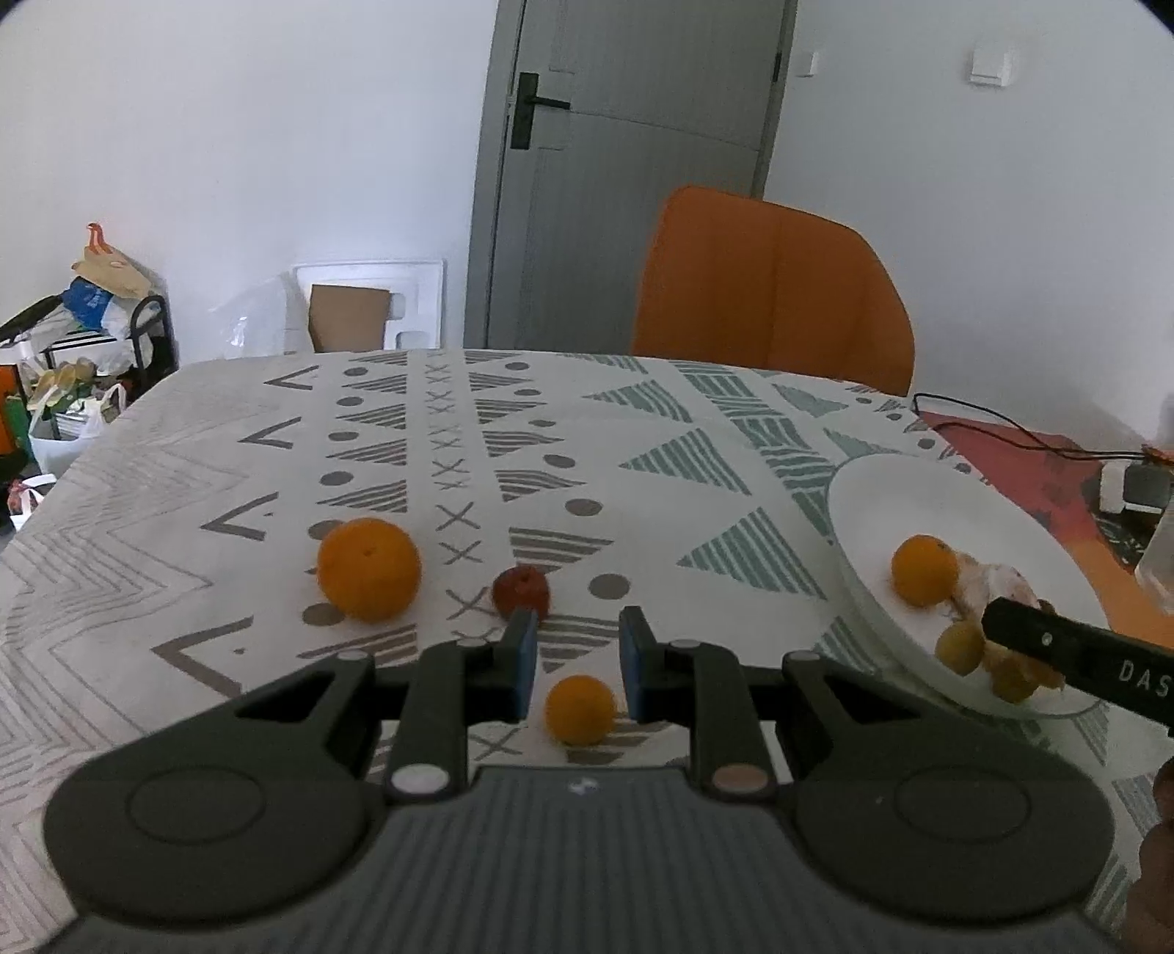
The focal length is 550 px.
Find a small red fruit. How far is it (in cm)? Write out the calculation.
Location: (519, 591)
Opposite edges: (491, 593), (549, 593)
Apparent size = 549 - 491 = 58 px
Real size ≈ 2.3 cm
Depth = focal length · real size / apparent size = 550 · 2.3 / 58 = 21.8 cm
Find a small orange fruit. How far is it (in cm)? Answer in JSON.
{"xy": [580, 710], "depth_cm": 16.6}
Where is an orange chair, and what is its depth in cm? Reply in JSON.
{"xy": [771, 287], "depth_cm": 72.3}
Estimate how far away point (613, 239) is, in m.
1.513
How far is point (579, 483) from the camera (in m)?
0.294
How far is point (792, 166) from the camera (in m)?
1.330
